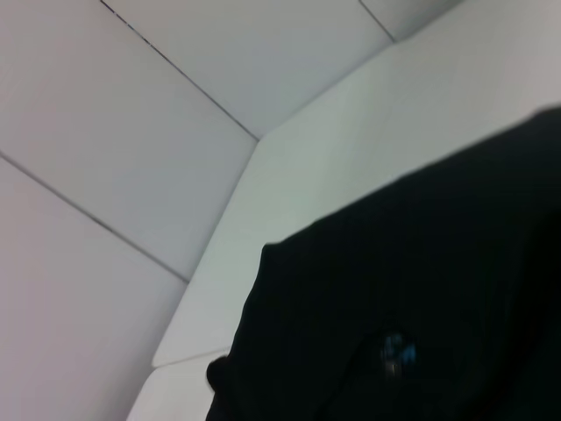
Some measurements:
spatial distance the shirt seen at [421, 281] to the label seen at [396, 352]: 2.8in
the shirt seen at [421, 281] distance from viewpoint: 19.2in
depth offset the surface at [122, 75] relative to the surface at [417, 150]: 14.5in
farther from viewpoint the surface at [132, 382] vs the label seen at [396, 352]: The surface at [132, 382]
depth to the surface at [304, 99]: 42.7in
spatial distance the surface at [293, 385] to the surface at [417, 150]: 12.2in
